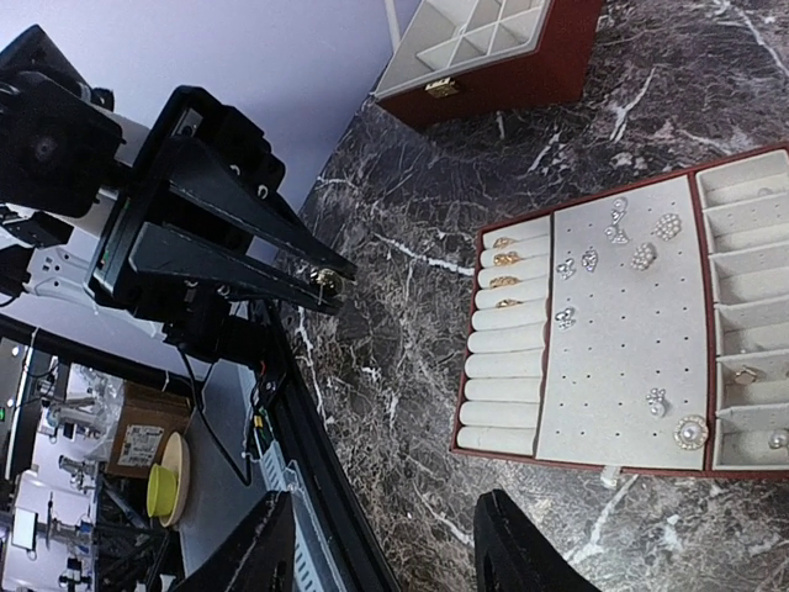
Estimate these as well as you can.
> What's the horizontal offset of the cream tray near 629,332 from the tool tip in this view? A rough figure will do.
0.12 m right
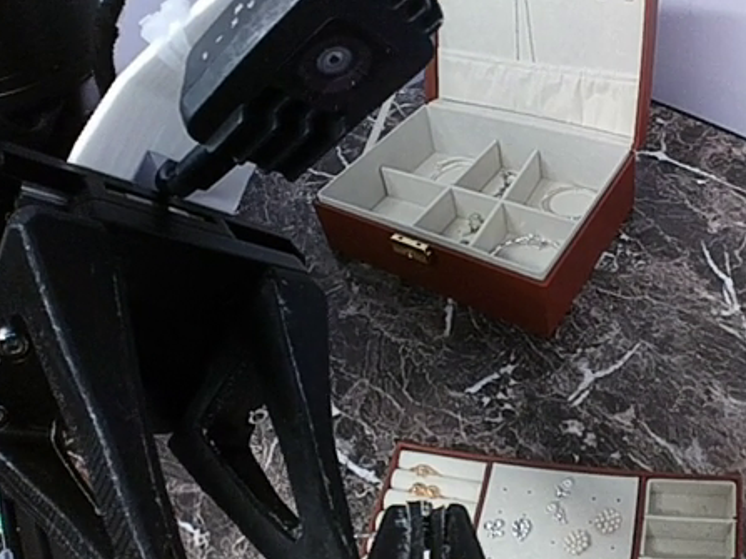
> What's the horizontal offset of the small sparkly stud near 578,541 from the tool tip in this view? A rough figure will do.
0.08 m right
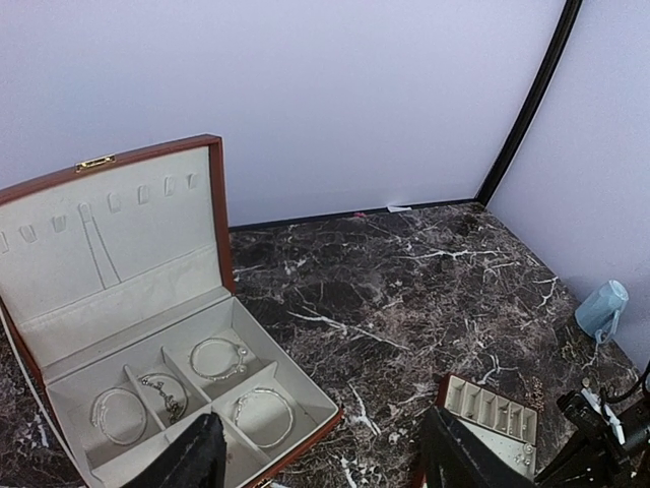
> What's the horizontal offset of the box near 125,319 from the tool tip in this view? A rough figure will do.
0.19 m left
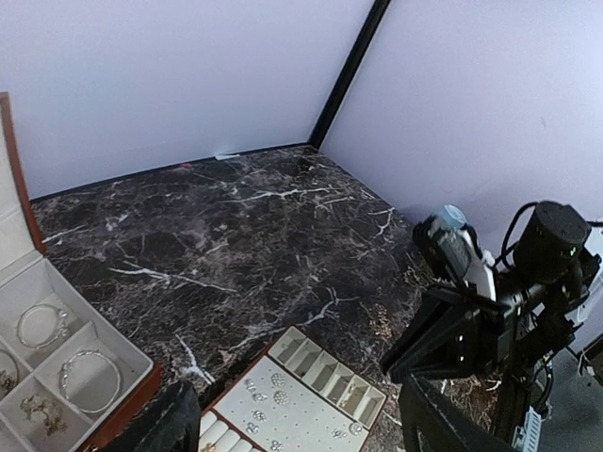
> What's the horizontal offset of the jewelry near 61,331 from the tool tip in this view? A rough figure will do.
0.25 m left
